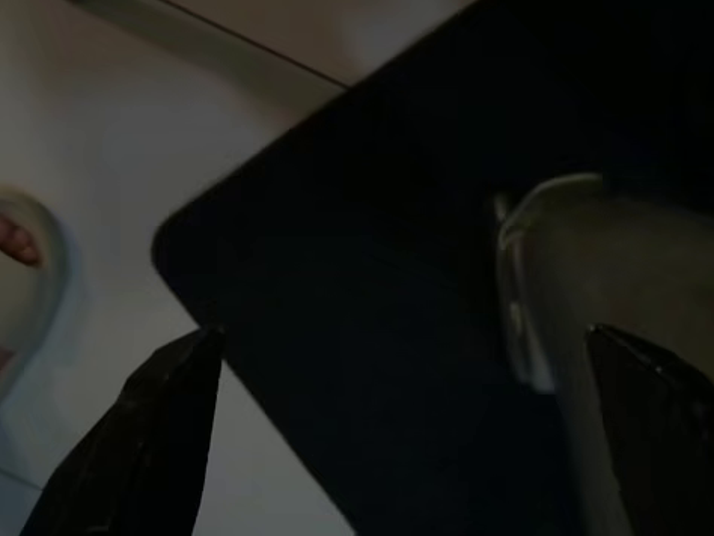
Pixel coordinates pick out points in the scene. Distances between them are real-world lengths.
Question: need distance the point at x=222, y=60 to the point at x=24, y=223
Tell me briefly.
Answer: Somewhere around 0.257 m.

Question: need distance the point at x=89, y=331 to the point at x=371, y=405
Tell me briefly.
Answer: Somewhere around 0.311 m.

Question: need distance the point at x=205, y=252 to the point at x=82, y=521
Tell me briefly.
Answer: Somewhere around 0.568 m.

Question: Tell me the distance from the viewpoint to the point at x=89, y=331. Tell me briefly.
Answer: Estimated at 0.638 m.

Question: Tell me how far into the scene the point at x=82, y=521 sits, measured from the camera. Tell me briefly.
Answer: Estimated at 0.066 m.

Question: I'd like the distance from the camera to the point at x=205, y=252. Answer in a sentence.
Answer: It's roughly 0.618 m from the lens.

